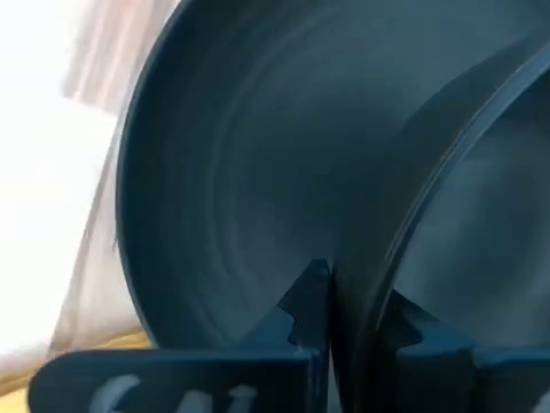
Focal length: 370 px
Guess how far the spot at pixel (x=254, y=127) is from the lens. Use centimetres. A rough figure will do.
=> ~13cm
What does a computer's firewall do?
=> Filters network traffic
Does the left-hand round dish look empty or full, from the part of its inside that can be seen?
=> It looks empty
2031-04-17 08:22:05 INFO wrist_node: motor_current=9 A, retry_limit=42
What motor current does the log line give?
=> 9 A
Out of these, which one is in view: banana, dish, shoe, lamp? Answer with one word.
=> Dish
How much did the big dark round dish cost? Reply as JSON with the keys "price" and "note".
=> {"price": null, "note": "The photo can't show what it cost."}
